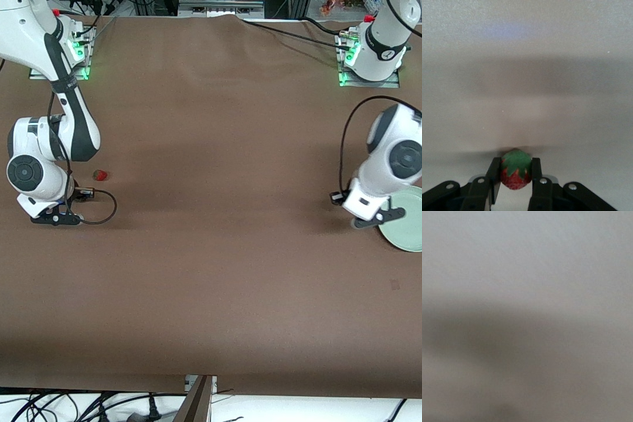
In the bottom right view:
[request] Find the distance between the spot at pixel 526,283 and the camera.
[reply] 21.7 centimeters
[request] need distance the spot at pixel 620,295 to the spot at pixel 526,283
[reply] 6.2 centimeters
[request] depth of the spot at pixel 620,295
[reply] 22.4 centimeters
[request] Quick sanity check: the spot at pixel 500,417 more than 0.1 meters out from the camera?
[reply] Yes
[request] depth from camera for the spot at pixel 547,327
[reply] 22.3 centimeters
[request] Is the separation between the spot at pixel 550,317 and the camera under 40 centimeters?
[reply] Yes
